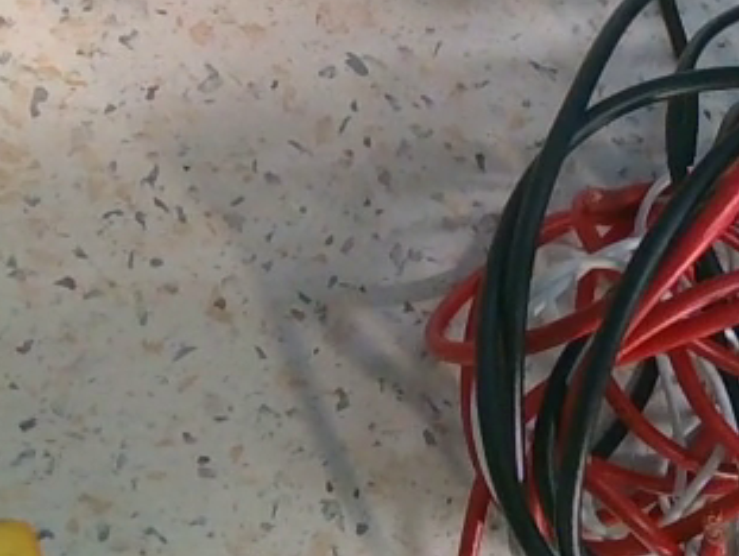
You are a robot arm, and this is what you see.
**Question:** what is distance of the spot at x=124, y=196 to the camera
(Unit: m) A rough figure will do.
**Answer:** Approx. 0.15 meters

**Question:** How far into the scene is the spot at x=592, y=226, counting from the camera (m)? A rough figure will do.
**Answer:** Approx. 0.17 meters

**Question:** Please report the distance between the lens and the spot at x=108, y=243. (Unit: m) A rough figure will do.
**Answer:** Approx. 0.15 meters

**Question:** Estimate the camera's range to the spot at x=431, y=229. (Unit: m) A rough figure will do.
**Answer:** Approx. 0.17 meters

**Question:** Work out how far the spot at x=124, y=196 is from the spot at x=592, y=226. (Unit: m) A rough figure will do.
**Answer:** Approx. 0.08 meters

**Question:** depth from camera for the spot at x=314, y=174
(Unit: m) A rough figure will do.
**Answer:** Approx. 0.16 meters

